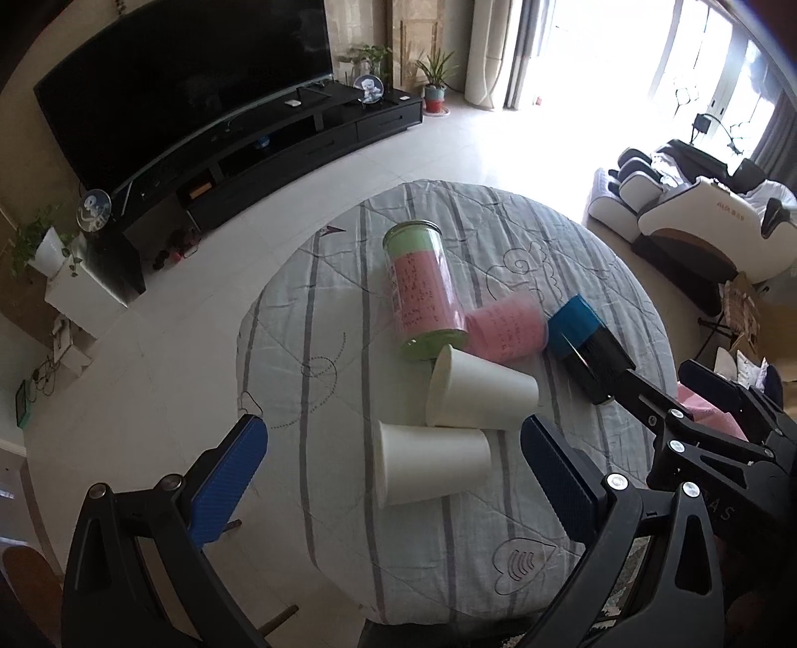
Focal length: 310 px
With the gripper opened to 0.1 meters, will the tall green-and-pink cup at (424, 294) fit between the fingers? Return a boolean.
true

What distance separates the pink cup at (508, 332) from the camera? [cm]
26.2 centimeters

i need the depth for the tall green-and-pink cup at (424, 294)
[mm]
267 millimeters

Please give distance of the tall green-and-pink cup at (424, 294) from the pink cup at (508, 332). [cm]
8.4 centimeters

